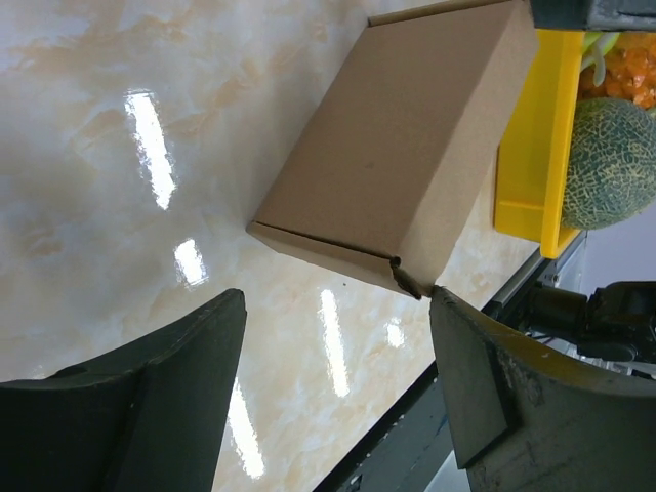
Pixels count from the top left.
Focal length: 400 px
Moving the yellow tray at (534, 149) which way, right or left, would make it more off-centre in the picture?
Right.

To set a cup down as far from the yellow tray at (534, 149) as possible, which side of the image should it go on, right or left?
Left.

